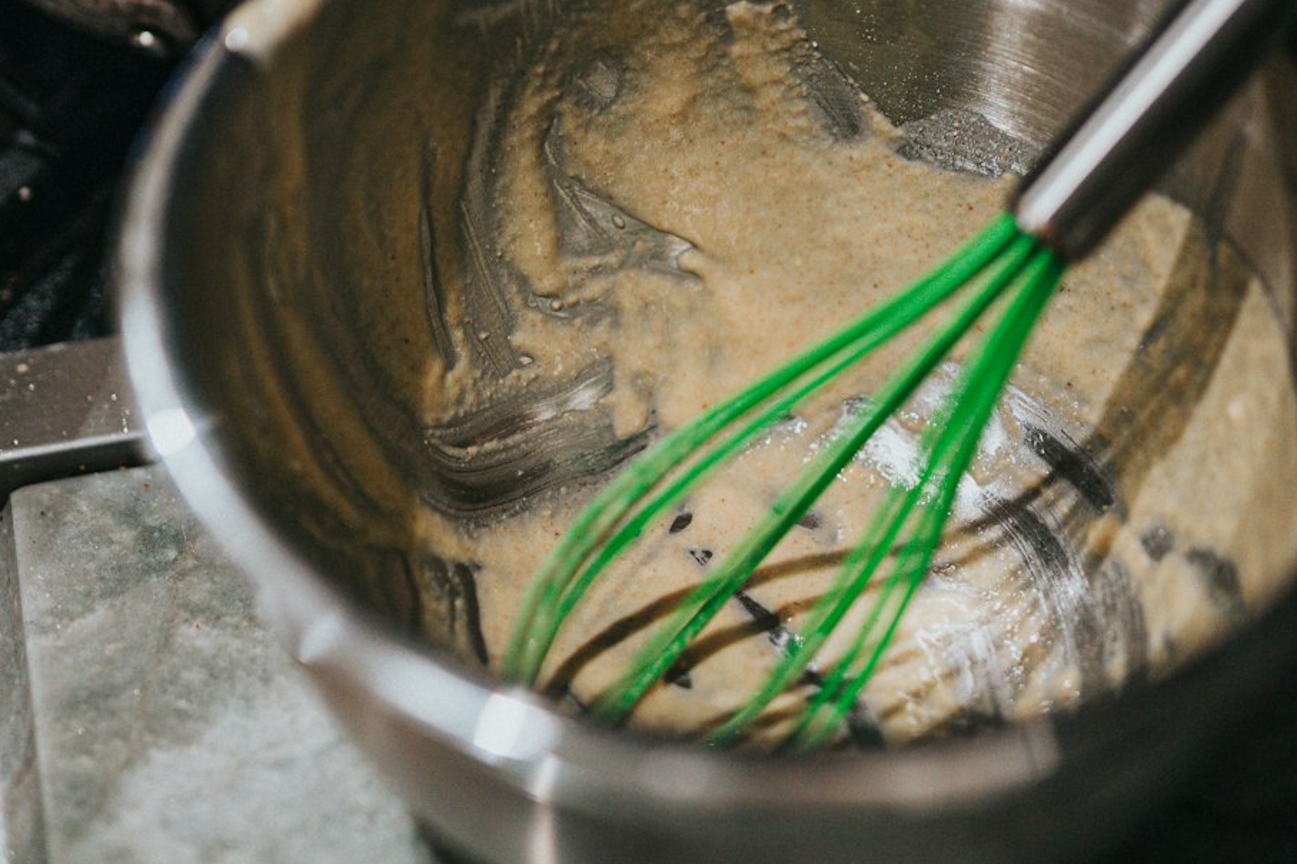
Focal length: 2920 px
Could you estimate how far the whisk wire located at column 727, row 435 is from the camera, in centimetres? 57.1 centimeters
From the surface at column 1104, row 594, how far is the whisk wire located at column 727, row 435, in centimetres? 7.8 centimeters
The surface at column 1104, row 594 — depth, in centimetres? 54.7 centimeters
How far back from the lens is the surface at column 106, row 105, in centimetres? 64.8 centimeters
